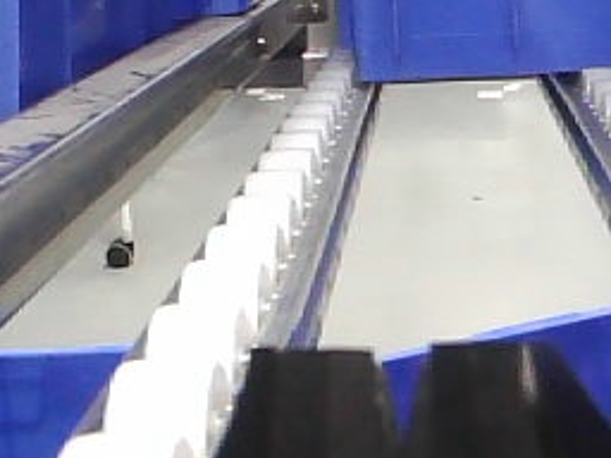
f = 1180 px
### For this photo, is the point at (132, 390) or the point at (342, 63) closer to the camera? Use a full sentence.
Of the two, the point at (132, 390) and the point at (342, 63), the one nearest the camera is the point at (132, 390).

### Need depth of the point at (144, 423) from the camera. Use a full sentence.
The point at (144, 423) lies at roughly 0.264 m from the camera.

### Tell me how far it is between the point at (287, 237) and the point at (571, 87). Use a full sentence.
The actual distance between the point at (287, 237) and the point at (571, 87) is close to 0.318 m.

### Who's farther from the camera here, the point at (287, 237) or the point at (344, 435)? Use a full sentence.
Of the point at (287, 237) and the point at (344, 435), the one with the larger depth is the point at (287, 237).

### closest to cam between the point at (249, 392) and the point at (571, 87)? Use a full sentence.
Comparing the point at (249, 392) with the point at (571, 87), the nearer to the camera is the point at (249, 392).

